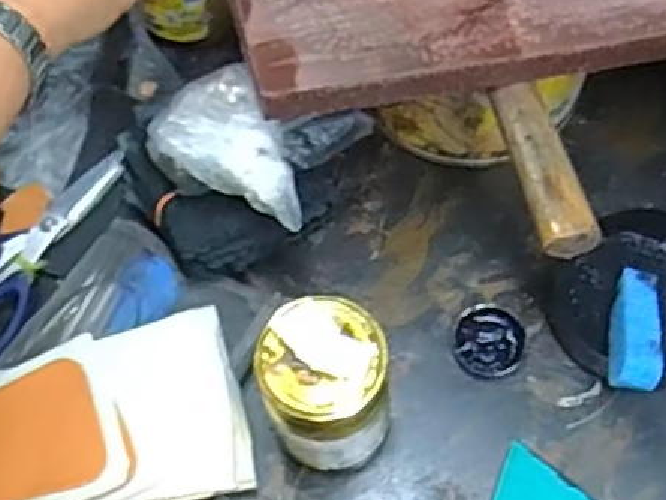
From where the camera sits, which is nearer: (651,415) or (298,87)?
(298,87)

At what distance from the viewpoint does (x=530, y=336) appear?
0.497m

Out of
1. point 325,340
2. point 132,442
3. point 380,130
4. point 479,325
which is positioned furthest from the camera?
point 380,130

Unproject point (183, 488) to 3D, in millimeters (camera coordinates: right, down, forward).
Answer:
(-75, 121, 438)

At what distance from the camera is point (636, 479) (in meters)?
0.459

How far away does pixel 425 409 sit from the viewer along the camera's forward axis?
18.96 inches

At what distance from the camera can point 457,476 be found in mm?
463

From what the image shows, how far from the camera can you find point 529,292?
0.507 meters

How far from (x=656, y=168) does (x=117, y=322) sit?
0.342 m

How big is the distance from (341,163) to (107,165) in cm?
15.0

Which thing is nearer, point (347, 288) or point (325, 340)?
point (325, 340)

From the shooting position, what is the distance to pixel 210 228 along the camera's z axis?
0.480 m

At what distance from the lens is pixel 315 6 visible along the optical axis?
413mm

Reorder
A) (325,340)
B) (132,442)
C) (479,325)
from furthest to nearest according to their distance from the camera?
(479,325) → (132,442) → (325,340)

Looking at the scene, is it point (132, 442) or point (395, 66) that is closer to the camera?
point (395, 66)

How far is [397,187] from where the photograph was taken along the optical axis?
1.785 feet

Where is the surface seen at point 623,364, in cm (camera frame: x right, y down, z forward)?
(14.3, 5.6, 42.2)

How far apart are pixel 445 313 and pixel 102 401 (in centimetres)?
19.7

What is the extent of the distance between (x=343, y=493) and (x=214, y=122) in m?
0.210

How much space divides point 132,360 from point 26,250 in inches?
4.62

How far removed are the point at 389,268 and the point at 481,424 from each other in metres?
0.107

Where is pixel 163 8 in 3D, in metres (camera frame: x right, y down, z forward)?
(-0.109, -0.156, 0.563)

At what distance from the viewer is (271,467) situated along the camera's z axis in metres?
0.471
